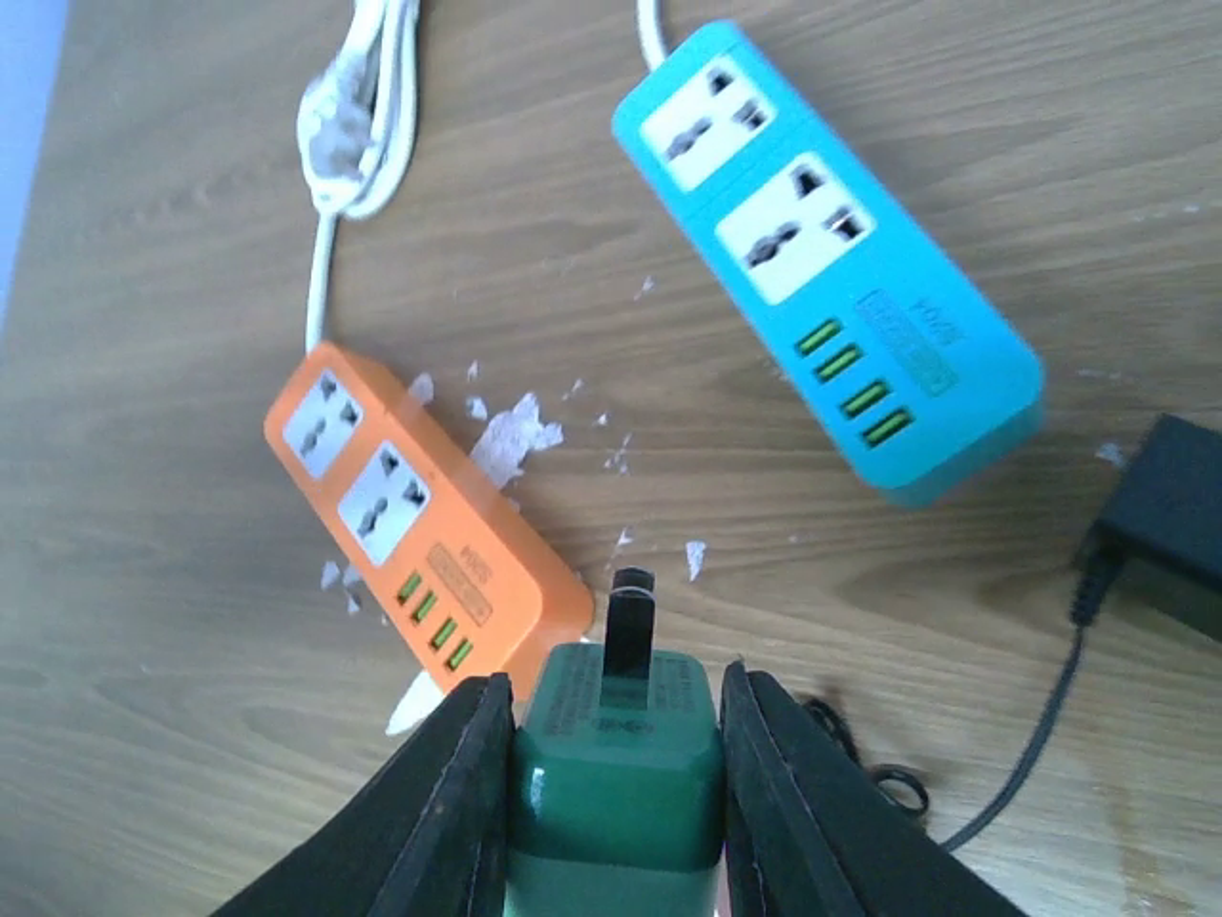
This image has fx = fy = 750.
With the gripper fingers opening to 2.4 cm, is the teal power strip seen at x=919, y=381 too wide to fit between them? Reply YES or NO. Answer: YES.
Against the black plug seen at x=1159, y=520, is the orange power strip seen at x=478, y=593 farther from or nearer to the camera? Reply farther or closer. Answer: Farther.
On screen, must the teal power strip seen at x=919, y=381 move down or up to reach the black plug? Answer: Down.
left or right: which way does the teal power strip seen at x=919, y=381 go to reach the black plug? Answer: Right.
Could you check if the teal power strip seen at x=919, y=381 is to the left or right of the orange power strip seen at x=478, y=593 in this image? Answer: Right.
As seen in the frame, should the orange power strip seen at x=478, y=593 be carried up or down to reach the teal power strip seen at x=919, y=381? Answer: Up.
